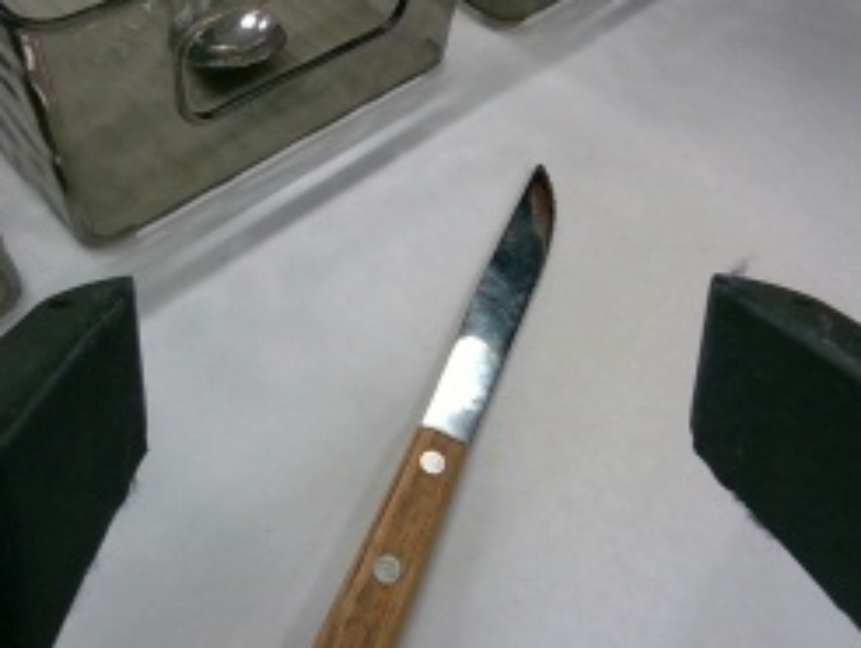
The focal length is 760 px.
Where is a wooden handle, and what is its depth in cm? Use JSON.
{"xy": [351, 646], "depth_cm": 15.0}
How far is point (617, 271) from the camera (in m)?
0.231
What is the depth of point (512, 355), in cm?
20.9
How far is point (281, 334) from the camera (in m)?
0.207
